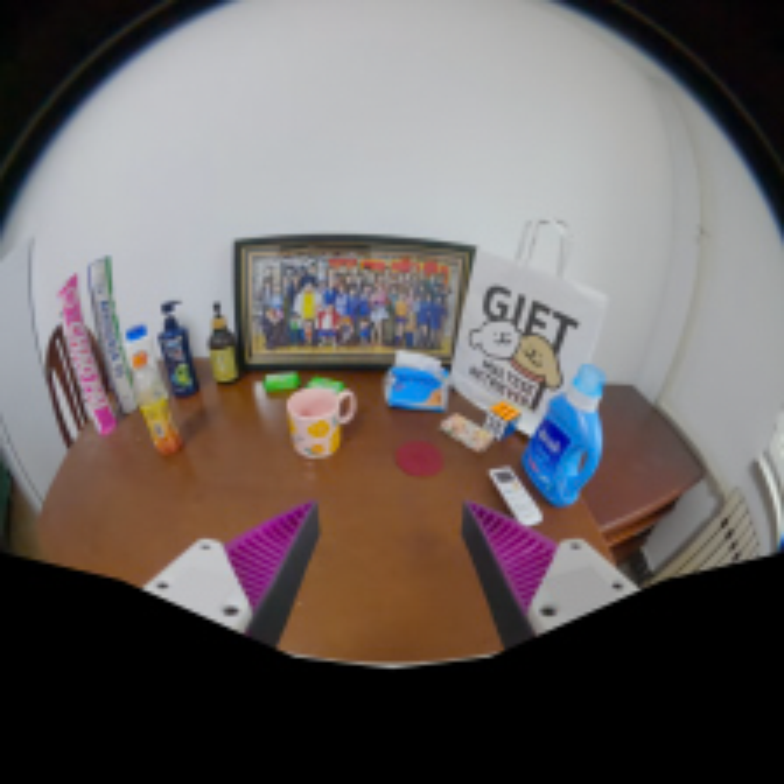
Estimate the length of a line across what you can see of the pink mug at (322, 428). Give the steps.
Physical span ≈ 12.4 cm
Edge pixels: (322, 390), (322, 456)
Span in the image = 456 − 390 = 66 px
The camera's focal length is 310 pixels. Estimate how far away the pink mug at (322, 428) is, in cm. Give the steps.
Depth = focal length × physical span ÷ span in the image = 310 × 12.4 ÷ 66 = 58.2 cm
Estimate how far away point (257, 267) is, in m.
0.663
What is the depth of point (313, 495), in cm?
46.2
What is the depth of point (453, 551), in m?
0.395
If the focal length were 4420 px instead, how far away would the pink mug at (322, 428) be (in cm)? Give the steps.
Depth = focal length × physical span ÷ span in the image = 4420 × 12.4 ÷ 66 = 830.4 cm
